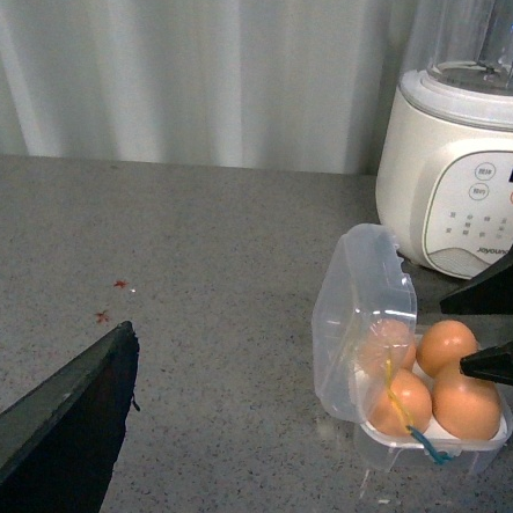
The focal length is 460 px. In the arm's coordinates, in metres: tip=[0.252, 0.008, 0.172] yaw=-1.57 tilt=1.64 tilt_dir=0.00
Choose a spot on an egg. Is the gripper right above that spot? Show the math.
Egg: at (448, 342)
Spot straight below the gripper: below the image
Offset right in the image ≈ 0.112 m
Offset up in the image ≈ 0.177 m
Image right, in the arm's axes = (cos(yaw), sin(yaw)) = (cos(-1.57), sin(-1.57)) = (0.001, -1.000)
Image up, in the arm's axes = (-sin(yaw), cos(yaw)) = (1.000, 0.001)
Move = offset right × image right + offset up × image up = 0.112 × (0.001, -1.000) + 0.177 × (1.000, 0.001) = (0.177, -0.112) m
New position = tip + move = (0.252, 0.008) + (0.177, -0.112) = (0.429, -0.104) m
Distance to move = √(0.177² + (-0.112)²) = 0.209 m
Lined up (within 0.02 m)? 0.209 ≥ 0.02, so no
